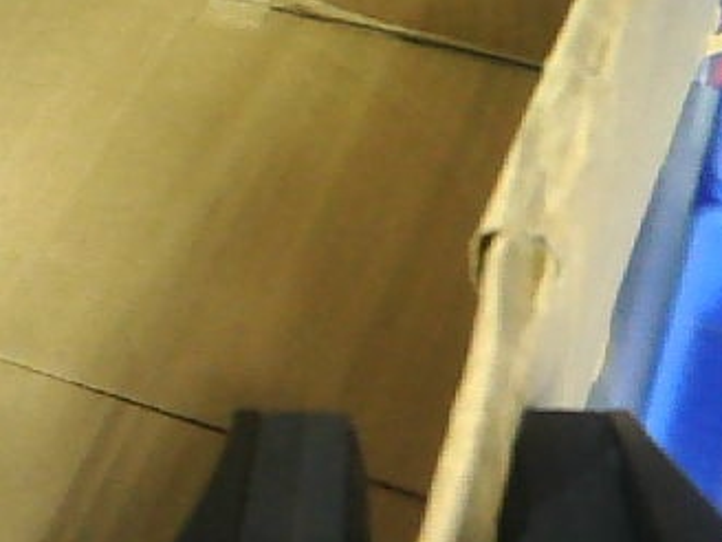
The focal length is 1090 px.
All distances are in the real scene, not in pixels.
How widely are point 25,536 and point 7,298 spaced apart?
2.85 inches

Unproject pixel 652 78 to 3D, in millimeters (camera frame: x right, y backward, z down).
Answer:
(49, -180, -33)

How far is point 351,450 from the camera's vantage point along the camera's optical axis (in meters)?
0.11

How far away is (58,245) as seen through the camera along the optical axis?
340 millimetres

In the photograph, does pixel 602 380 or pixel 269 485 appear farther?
pixel 602 380

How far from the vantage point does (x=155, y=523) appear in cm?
29.4

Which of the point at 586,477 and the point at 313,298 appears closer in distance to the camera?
the point at 586,477

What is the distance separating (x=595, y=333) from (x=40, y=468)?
16.7 cm

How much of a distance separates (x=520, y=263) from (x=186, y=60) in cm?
28.1

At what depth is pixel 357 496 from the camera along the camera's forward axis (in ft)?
0.34

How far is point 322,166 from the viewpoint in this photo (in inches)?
13.67

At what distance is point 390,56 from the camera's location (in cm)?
36.6

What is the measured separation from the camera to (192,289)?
329mm

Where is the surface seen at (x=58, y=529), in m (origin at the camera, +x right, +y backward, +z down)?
(-0.079, -0.296, 0.067)

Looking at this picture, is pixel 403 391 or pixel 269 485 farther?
pixel 403 391

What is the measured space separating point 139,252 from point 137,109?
5.6cm

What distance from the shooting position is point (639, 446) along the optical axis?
0.11 meters

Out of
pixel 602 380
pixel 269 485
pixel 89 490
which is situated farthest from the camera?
pixel 602 380

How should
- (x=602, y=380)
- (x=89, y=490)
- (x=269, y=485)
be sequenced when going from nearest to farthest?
(x=269, y=485)
(x=89, y=490)
(x=602, y=380)

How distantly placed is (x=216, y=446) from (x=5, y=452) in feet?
0.19

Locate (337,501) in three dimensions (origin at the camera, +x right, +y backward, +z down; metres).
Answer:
(-0.002, -0.098, 0.020)

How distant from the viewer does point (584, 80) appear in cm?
11.9

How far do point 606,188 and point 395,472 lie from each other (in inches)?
6.36
